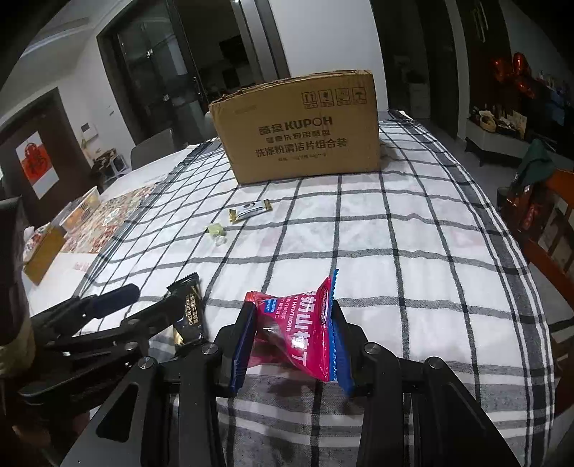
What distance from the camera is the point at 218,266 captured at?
0.787 ft

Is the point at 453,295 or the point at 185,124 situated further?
the point at 185,124

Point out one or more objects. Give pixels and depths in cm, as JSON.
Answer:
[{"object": "red hawthorn snack bag", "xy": [298, 331], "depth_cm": 9.7}]

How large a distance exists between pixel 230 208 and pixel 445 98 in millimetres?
3164

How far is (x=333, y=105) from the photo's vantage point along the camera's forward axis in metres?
0.24

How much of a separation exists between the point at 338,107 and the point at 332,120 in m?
0.02

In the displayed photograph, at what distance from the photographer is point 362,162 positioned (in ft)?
0.96

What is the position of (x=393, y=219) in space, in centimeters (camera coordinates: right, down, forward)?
(11.5, -3.1, 22.8)

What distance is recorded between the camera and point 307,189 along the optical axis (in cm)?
30.6

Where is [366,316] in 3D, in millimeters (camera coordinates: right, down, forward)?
(60, 54, 161)

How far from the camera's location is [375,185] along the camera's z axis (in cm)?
28.0

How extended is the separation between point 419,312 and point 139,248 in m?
0.40

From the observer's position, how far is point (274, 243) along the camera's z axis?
245 millimetres

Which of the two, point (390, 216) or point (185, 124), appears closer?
point (390, 216)

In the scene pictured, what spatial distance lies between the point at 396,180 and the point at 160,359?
1.188ft

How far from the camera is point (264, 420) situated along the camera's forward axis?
0.12 metres

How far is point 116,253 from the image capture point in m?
0.33
